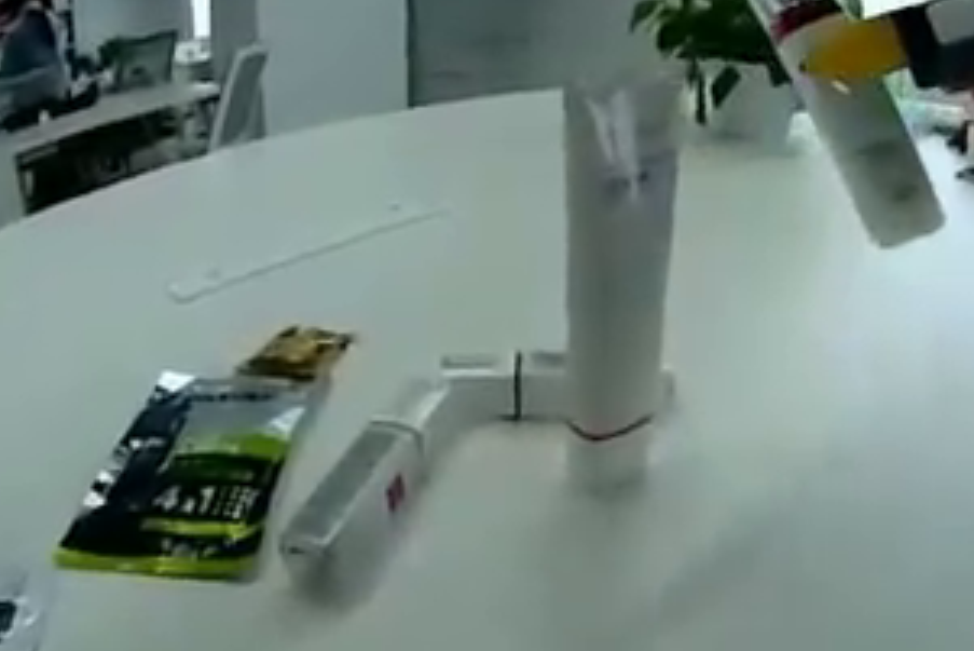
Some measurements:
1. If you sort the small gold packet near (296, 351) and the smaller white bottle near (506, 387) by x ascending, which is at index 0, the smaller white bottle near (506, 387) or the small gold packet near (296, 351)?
the small gold packet
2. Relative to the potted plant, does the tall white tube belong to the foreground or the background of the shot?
the foreground
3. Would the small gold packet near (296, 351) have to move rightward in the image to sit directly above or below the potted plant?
yes
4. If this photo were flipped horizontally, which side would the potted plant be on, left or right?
left
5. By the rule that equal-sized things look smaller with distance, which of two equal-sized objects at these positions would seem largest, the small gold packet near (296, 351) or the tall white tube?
the tall white tube
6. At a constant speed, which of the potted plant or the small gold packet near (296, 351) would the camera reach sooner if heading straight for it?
the small gold packet
